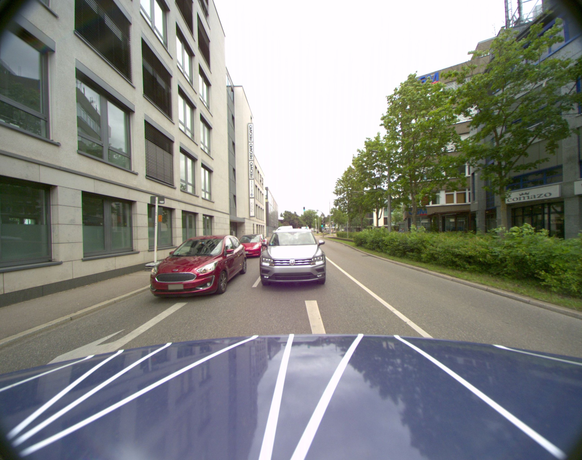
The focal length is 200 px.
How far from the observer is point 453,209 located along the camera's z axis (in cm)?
2527

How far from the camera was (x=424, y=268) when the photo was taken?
26.8 feet

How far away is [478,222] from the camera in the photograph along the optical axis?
18.7 metres

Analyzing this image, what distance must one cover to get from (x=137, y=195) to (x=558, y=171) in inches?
867

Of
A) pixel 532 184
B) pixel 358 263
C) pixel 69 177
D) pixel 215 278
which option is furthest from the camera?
pixel 532 184

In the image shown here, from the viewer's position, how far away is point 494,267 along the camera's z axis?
569cm

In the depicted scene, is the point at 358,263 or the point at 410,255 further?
the point at 358,263

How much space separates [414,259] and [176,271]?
9.54 m

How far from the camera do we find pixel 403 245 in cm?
988

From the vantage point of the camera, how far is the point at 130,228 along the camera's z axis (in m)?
7.97

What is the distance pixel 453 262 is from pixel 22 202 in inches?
607

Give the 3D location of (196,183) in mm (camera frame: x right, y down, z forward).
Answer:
(-6255, -3202, 13381)

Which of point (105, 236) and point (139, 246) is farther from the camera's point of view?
point (139, 246)

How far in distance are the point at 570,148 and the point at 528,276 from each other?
12.8 meters

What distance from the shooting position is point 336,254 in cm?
1442

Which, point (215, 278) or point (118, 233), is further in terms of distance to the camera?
point (118, 233)

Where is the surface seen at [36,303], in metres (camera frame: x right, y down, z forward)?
(-6.06, 1.69, 4.85)

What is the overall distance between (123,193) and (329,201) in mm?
56949

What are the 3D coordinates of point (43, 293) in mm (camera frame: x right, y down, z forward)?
(-6071, 1488, 4990)

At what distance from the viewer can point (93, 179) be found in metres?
6.35

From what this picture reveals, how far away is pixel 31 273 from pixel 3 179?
2.11m

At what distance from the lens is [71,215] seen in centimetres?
566

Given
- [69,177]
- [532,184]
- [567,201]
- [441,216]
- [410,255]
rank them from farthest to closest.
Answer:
[441,216] → [532,184] → [567,201] → [410,255] → [69,177]
